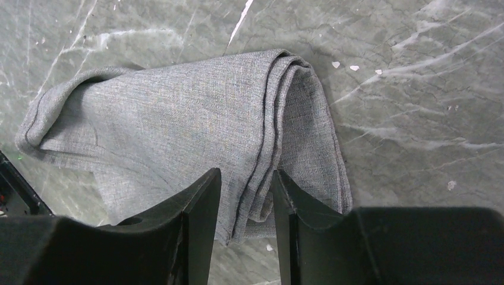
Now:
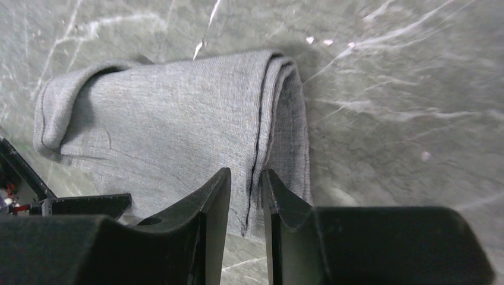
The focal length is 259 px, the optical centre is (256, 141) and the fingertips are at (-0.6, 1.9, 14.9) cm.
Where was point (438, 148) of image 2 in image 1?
[464, 178]
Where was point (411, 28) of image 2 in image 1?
[441, 59]
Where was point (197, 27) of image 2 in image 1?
[216, 44]
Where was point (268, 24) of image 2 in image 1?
[293, 46]
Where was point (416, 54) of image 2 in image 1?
[445, 84]
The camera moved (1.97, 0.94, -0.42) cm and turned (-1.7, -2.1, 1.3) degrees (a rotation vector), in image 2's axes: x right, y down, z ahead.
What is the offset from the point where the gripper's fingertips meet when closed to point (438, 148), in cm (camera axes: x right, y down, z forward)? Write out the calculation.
Same point in image 1: (464, 178)
Lens distortion: small
With the camera's turn undone = (464, 178) rotated by (1.7, 2.1, -1.3) degrees = (480, 166)
Shift in x = 480 - 438 = 42 px
Pixels from centre = 480 - 256 = 224 px
Depth = (focal length × move right - pixels from centre × move ahead) / shift = (259 × 1.97 - 224 × (-0.42)) / 42 = (510.23 - (-94.08)) / 42 = 604.31 / 42 = 14.4 cm
Right of the camera = (x - centre x) × depth / focal length = (438 - 256) × 14.4 / 259 = 10.1 cm
Down from the camera = (y - centre y) × depth / focal length = (148 - 141) × 14.4 / 259 = 0.4 cm
Offset = (right, down, depth) - fingertips = (10.1, 0.4, 14.4) - (-0.6, 1.9, 14.9) = (10.7, -1.5, -0.5) cm
Would closing now pinch that exact spot? no
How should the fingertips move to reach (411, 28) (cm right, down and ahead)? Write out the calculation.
Same point in image 1: (441, 59)
Lens distortion: small
With the camera's turn undone = (441, 59) rotated by (1.7, 2.1, -1.3) degrees = (456, 44)
Shift in x = 456 - 411 = 45 px
Pixels from centre = 456 - 256 = 200 px
Depth = (focal length × move right - pixels from centre × move ahead) / shift = (259 × 1.97 - 200 × (-0.42)) / 45 = (510.23 - (-84)) / 45 = 594.23 / 45 = 13.2 cm
Right of the camera = (x - centre x) × depth / focal length = (411 - 256) × 13.2 / 259 = 7.9 cm
Down from the camera = (y - centre y) × depth / focal length = (28 - 141) × 13.2 / 259 = -5.8 cm
Offset = (right, down, depth) - fingertips = (7.9, -5.8, 13.2) - (-0.6, 1.9, 14.9) = (8.5, -7.7, -1.7) cm
Would closing now pinch that exact spot? no
